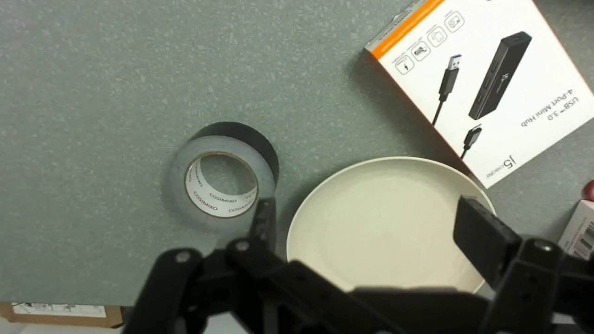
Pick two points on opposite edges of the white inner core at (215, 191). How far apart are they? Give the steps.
Actual span ≈ 7.8 cm
Edges: (186, 175), (248, 209)
Apparent span = √((248 − 186)² + (209 − 175)²) = 71 px
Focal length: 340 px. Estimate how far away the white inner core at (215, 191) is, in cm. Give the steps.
Distance from the camera = focal length × actual span ÷ apparent span = 340 × 7.8 ÷ 71 = 37.4 cm
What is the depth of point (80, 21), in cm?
35.3
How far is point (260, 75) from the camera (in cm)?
36.8
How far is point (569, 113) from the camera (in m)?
0.33
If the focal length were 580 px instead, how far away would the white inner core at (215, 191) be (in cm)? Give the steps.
Distance from the camera = focal length × actual span ÷ apparent span = 580 × 7.8 ÷ 71 = 63.7 cm
